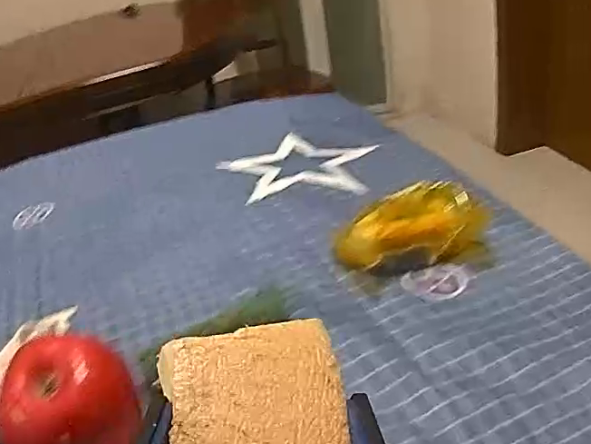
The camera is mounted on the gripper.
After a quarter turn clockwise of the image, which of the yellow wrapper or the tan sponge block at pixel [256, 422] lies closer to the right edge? The yellow wrapper
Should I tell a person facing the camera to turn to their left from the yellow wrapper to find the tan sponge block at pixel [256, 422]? No
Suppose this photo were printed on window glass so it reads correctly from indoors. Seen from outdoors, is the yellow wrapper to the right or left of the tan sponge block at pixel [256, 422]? Left
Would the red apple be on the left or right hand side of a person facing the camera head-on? Right
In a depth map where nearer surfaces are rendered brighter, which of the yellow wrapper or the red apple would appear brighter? The red apple
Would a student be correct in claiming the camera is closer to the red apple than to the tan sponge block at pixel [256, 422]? No
